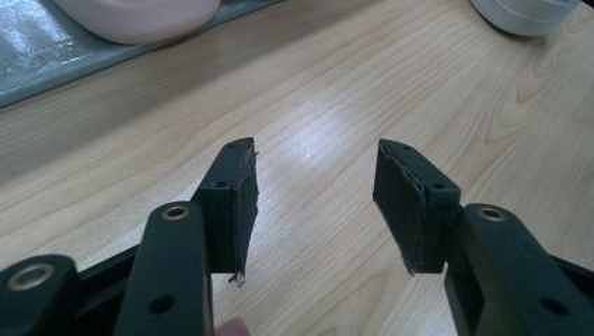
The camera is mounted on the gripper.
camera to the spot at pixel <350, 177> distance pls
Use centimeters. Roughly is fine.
19 cm
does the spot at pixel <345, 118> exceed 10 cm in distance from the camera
yes
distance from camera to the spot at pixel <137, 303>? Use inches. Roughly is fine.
2 in
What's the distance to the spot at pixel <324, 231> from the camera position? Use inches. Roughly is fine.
7 in
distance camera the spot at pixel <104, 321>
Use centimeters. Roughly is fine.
6 cm
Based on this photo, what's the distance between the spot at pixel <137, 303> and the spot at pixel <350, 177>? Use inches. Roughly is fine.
6 in
